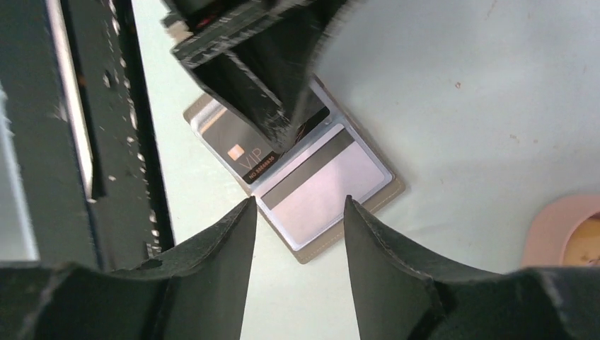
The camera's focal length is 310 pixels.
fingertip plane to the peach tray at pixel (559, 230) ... 1 centimeter
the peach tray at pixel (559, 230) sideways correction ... right 17 centimeters
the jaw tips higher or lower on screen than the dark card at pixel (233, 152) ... lower
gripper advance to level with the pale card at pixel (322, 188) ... 6 centimeters
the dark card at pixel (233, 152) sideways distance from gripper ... left 5 centimeters
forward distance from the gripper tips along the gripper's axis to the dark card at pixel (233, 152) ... 8 centimeters
